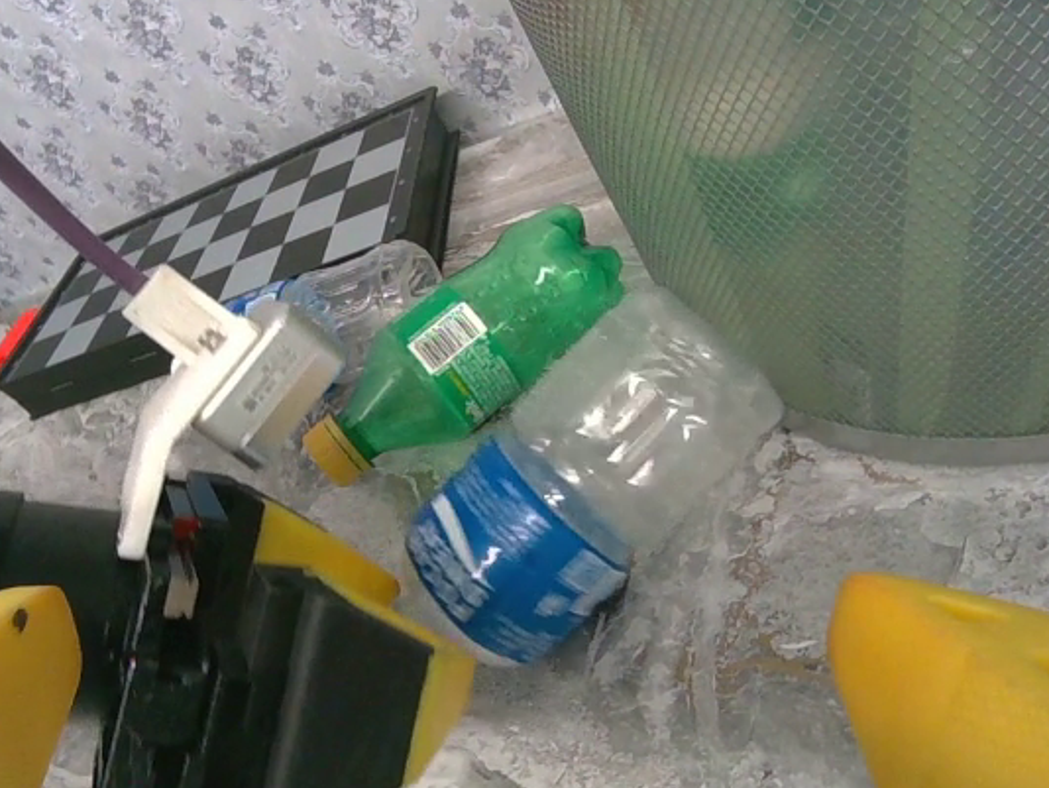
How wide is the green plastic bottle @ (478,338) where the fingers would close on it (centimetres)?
5.7 cm
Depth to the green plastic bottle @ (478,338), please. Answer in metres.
0.322 m
